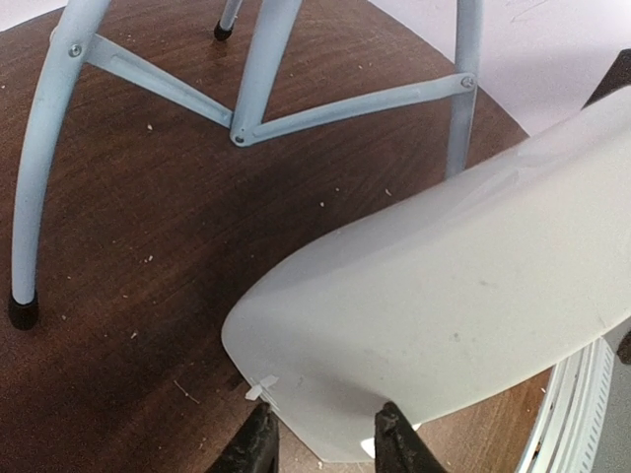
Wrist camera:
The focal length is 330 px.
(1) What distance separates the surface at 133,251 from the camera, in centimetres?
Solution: Approximately 18.4 cm.
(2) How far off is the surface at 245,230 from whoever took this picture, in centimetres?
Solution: It's 21.9 cm away.
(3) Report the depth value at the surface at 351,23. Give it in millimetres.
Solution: Its depth is about 434 mm.
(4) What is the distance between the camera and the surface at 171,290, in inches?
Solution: Close to 7.2 in.
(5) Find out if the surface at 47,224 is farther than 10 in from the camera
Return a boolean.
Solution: false
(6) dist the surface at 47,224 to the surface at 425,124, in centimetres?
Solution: Roughly 38.0 cm in a straight line.
